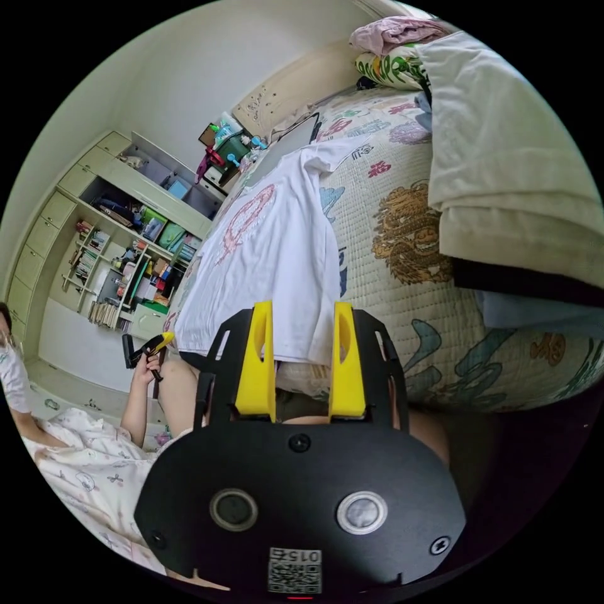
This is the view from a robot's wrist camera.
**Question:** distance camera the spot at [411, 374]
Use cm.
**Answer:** 21.9

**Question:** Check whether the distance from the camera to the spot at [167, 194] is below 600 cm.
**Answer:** yes

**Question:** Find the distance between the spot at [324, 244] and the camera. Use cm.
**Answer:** 38.1

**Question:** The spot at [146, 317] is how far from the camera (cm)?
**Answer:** 264.4

